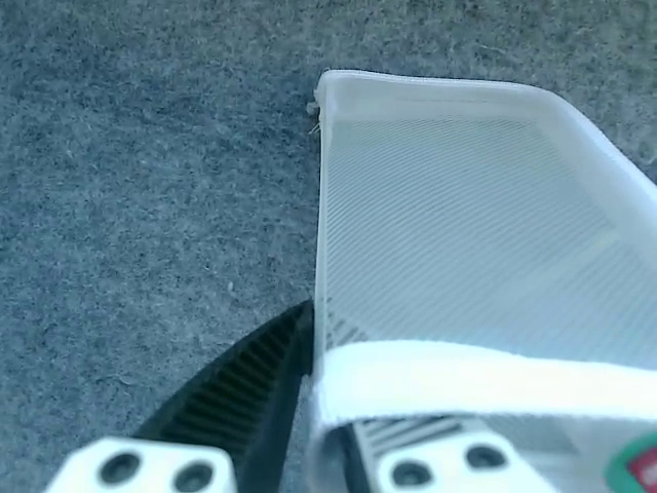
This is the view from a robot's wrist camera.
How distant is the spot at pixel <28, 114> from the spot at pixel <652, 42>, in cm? 35.1 centimeters
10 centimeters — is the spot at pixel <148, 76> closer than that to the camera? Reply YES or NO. NO
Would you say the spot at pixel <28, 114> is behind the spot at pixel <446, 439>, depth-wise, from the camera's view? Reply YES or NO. YES
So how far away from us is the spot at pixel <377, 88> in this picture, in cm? 23.9 centimeters
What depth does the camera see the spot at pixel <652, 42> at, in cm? 26.1 centimeters
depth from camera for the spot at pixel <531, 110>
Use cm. 24.8 centimeters
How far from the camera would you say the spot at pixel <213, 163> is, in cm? 25.8 centimeters
